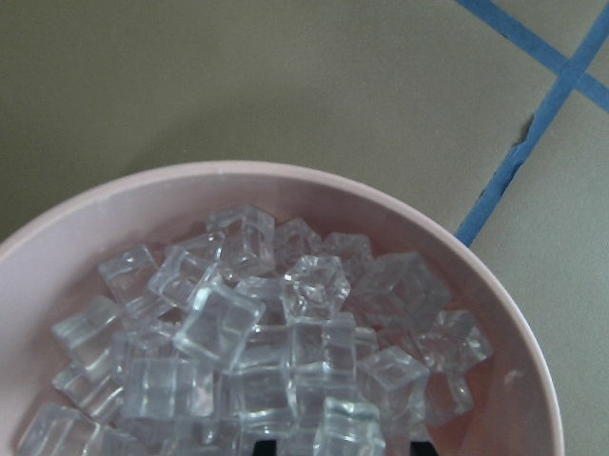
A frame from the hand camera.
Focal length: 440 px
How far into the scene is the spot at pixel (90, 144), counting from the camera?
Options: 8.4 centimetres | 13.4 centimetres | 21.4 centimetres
21.4 centimetres
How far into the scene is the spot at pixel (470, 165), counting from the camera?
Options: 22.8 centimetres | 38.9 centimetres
22.8 centimetres
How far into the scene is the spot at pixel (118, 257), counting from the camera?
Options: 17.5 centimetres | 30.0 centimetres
17.5 centimetres
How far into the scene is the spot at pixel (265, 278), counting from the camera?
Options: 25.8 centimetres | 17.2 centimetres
17.2 centimetres
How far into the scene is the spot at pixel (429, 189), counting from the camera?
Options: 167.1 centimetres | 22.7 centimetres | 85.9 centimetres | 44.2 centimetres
22.7 centimetres
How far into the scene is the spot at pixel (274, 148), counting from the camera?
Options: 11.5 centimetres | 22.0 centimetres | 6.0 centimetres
22.0 centimetres
